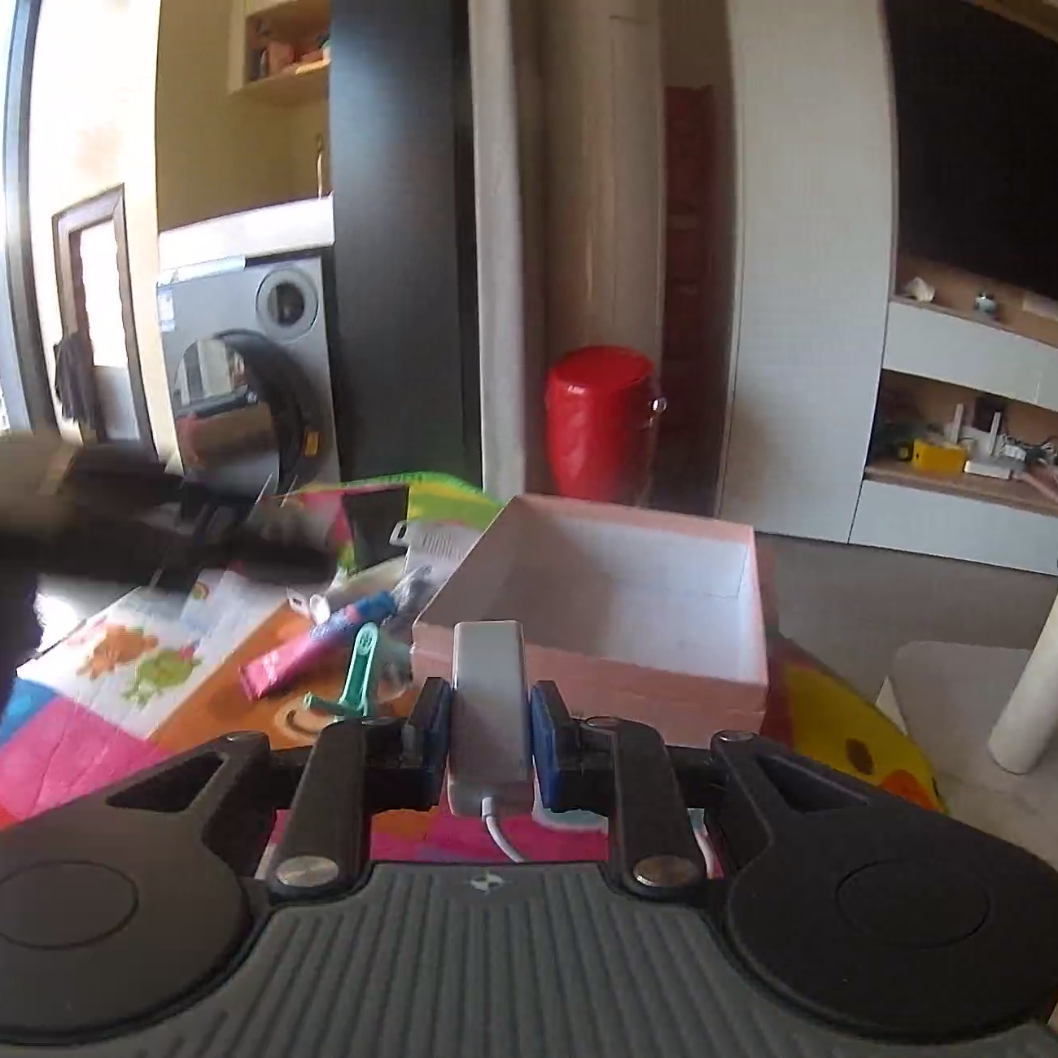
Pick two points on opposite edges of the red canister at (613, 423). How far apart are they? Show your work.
Real size ≈ 23.6 cm
Edges: (546, 417), (653, 428)
Apparent size = √((653 − 546)² + (428 − 417)²) = 108 px
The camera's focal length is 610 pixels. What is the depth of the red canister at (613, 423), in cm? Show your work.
Depth = focal length × real size ÷ apparent size = 610 × 23.6 ÷ 108 = 133.3 cm
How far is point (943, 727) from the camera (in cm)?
47.2
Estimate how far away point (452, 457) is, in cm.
144.9
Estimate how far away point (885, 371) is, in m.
1.533
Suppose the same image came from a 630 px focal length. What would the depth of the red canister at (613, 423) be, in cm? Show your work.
Depth = focal length × real size ÷ apparent size = 630 × 23.6 ÷ 108 = 137.7 cm
